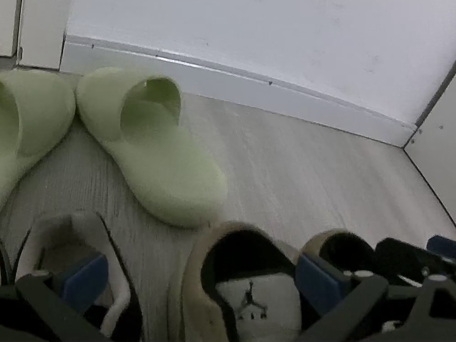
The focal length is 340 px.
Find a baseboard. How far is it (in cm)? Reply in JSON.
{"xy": [82, 54], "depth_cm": 47.6}
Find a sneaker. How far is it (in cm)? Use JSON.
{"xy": [57, 243], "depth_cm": 22.6}
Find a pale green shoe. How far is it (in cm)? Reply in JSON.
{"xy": [130, 110], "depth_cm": 38.8}
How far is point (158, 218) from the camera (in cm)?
33.4
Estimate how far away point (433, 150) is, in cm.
64.0
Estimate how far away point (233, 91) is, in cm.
55.9
